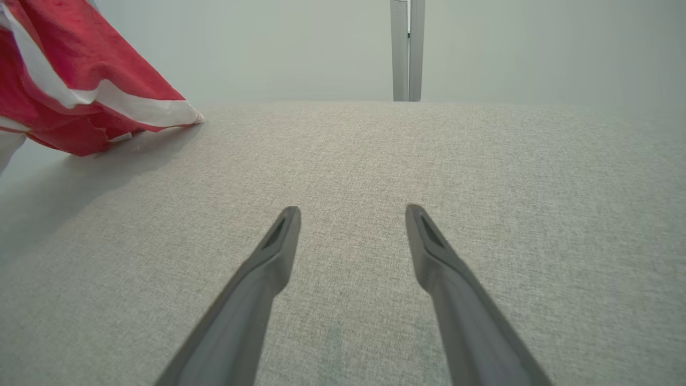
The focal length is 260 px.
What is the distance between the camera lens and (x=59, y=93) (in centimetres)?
23.6

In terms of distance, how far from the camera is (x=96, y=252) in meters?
0.23

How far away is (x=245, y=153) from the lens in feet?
1.00

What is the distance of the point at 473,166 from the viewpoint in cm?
23.0

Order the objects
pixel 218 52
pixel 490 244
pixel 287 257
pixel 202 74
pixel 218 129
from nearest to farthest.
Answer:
pixel 287 257, pixel 490 244, pixel 218 129, pixel 218 52, pixel 202 74

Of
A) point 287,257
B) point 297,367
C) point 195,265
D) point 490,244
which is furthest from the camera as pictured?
point 195,265

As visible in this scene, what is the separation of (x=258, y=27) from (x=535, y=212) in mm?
791

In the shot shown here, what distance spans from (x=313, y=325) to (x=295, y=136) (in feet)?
0.75

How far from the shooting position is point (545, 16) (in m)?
0.50

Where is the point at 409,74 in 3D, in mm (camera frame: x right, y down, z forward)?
(171, -301, 670)

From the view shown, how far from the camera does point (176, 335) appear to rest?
0.16 metres

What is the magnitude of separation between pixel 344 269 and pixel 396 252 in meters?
0.04

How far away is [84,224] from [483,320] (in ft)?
1.16

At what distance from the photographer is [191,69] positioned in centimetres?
87.5

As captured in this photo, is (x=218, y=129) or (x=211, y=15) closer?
(x=218, y=129)

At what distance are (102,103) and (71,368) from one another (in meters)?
0.26

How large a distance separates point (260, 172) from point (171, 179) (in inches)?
4.31

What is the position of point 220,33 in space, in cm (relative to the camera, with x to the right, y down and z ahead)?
(-35.6, -46.6, 75.8)

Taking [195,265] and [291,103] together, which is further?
[291,103]

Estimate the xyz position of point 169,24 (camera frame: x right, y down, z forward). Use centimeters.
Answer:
(-53.7, -52.4, 79.5)

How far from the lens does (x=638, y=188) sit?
0.19 metres

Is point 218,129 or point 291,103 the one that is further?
point 291,103

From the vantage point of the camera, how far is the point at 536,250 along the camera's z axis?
0.16m
